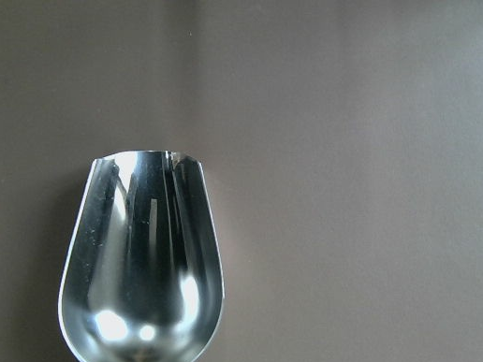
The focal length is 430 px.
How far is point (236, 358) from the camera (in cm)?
30.0
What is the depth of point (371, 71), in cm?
30.7
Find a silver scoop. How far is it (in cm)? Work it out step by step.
Pixel: (141, 290)
Opposite edges: (61, 282), (220, 314)
Apparent span = √((220 − 61)² + (314 − 282)²) = 162 px
Actual span ≈ 9.7 cm
Depth = focal length × actual span ÷ apparent span = 430 × 9.7 ÷ 162 = 25.7 cm
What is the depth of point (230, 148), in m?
0.303
